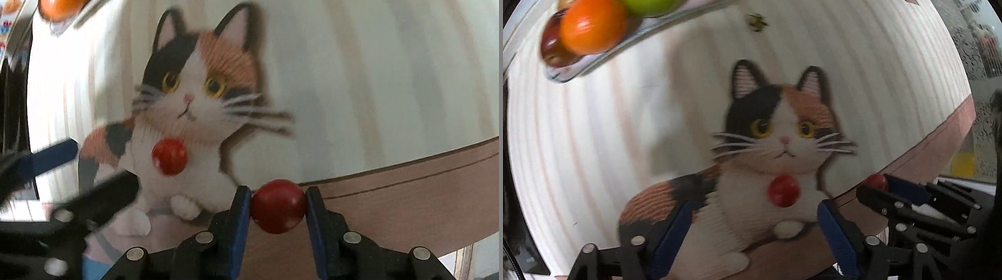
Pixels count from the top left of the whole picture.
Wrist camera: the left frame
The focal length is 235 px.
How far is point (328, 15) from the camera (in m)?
0.14
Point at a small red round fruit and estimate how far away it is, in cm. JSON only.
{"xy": [278, 206], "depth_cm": 10.9}
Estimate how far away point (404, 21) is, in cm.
13.2
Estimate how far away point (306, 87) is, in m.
0.15
